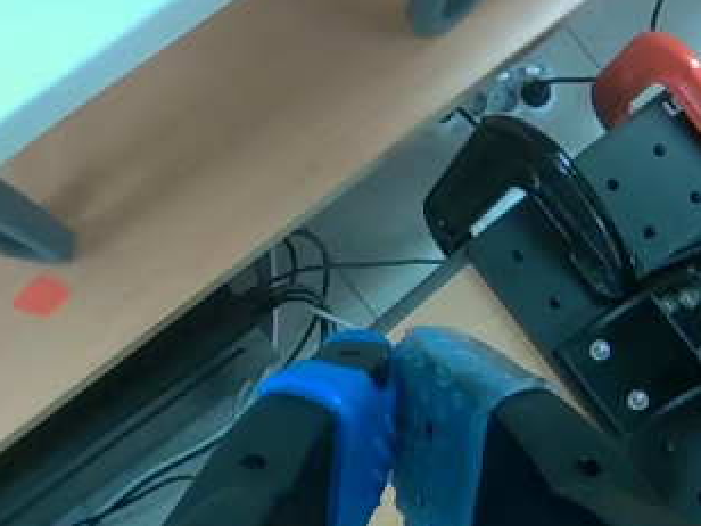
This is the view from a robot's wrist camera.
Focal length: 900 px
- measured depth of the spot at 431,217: 60 centimetres
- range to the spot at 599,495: 9 centimetres
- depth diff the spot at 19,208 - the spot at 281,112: -12 centimetres
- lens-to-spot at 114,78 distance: 27 centimetres
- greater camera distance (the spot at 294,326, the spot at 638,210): the spot at 294,326
